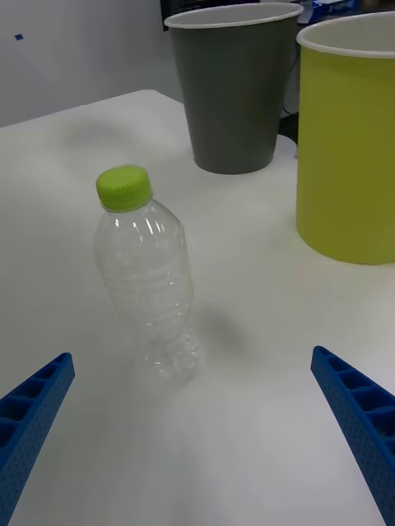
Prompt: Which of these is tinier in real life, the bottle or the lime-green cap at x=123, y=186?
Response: lime-green cap

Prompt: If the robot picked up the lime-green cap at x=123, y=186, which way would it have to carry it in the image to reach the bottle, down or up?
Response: down

